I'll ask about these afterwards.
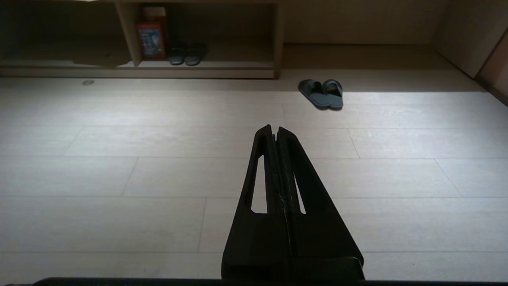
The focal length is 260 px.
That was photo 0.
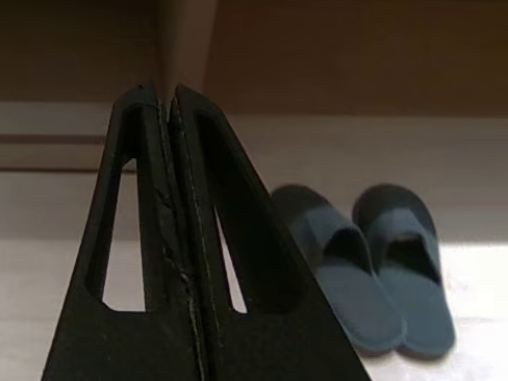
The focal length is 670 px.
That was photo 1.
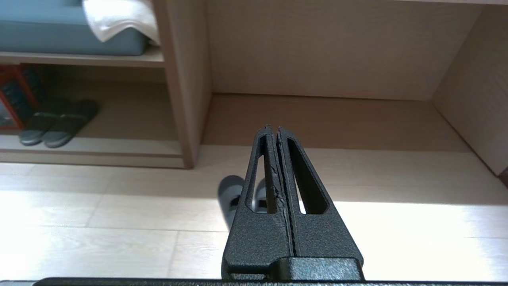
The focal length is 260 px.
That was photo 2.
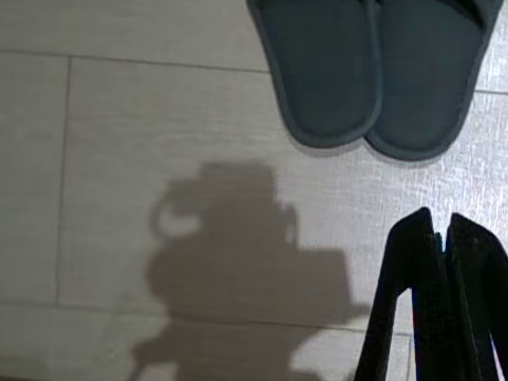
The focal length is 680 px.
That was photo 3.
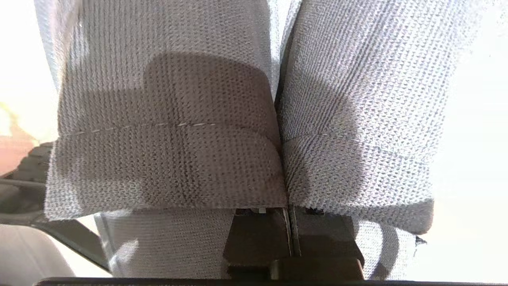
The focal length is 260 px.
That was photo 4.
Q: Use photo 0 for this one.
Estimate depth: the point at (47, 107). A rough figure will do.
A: 1.3 m
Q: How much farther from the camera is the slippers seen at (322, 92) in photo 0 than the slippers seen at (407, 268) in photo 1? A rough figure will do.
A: 0.4 m
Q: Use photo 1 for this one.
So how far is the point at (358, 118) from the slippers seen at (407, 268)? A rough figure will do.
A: 0.3 m
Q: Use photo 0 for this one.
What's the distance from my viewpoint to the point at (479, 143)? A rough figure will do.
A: 1.1 m
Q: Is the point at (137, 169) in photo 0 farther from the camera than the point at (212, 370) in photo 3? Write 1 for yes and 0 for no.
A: 1
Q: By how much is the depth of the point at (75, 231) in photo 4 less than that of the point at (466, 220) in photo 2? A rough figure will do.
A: 0.6 m
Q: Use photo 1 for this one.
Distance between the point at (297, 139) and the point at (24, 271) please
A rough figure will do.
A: 0.5 m
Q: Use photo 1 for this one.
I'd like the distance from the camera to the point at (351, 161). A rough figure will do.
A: 1.1 m
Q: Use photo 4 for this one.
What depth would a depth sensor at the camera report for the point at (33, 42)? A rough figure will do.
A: 0.4 m
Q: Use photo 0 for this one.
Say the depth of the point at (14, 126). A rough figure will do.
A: 1.2 m
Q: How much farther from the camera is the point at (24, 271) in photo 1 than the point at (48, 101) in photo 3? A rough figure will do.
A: 0.3 m
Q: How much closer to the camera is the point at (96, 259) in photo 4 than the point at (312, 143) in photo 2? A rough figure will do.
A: 0.8 m
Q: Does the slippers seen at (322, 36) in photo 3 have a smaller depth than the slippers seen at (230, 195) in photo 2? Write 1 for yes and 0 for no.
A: 1
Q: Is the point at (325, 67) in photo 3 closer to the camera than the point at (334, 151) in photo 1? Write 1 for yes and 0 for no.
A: 1
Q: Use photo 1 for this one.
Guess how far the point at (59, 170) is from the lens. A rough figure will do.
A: 1.0 m
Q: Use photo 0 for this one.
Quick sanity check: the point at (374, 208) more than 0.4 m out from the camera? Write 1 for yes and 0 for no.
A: 1
